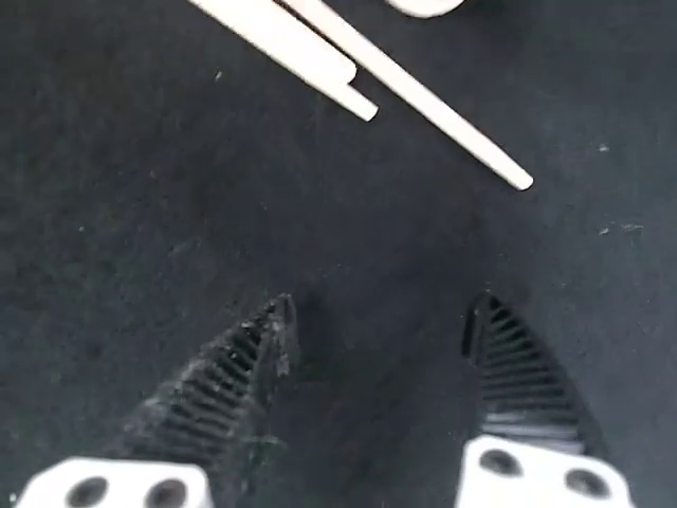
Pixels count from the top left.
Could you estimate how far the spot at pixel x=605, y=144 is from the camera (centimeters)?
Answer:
about 16.3 cm
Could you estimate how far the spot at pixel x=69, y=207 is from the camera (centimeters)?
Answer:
about 11.6 cm
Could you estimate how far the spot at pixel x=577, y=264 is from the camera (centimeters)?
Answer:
about 16.8 cm
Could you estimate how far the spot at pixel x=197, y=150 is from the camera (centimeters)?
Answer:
about 12.4 cm
